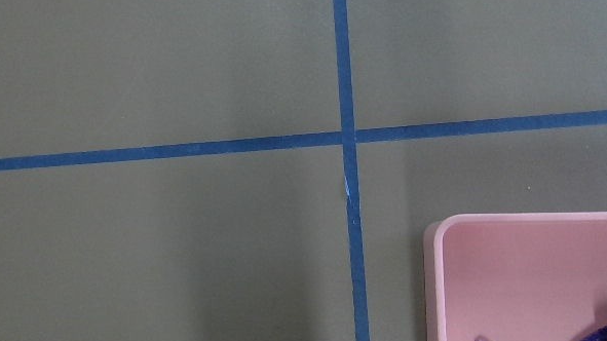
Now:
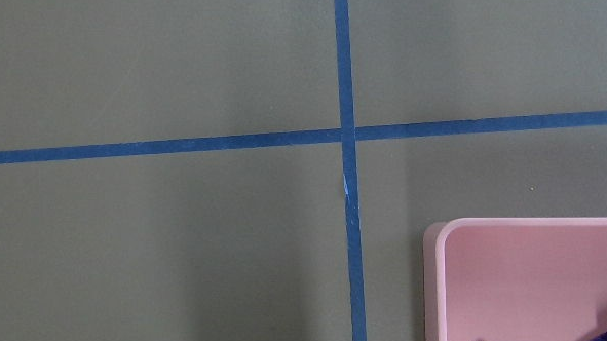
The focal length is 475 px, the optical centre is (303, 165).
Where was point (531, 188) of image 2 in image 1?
[528, 187]
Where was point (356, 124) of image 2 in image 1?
[357, 127]
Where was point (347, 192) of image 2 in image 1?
[348, 193]
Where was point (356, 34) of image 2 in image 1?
[356, 39]
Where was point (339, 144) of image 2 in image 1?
[340, 146]
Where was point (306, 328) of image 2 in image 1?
[310, 326]
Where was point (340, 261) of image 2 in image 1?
[342, 260]
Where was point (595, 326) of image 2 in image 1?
[593, 321]
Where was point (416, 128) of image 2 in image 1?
[415, 130]
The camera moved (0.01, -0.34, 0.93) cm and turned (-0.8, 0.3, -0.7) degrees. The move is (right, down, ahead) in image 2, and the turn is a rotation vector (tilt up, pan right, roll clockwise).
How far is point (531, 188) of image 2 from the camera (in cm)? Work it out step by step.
In image 1: (528, 187)
Lens distortion: small
With the camera's turn undone = (528, 187) rotated by (0.8, -0.3, 0.7) degrees = (525, 183)
Parallax in x = 525 - 531 = -6 px, too small to triangulate
Depth by eye ~ 33.6 cm
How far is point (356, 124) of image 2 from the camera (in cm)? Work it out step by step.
In image 1: (357, 127)
Lens distortion: small
With the camera's turn undone = (357, 127) rotated by (0.8, -0.3, 0.7) degrees = (355, 121)
Parallax in y = 121 - 124 = -3 px, too small to triangulate
Depth by eye ~ 35.0 cm
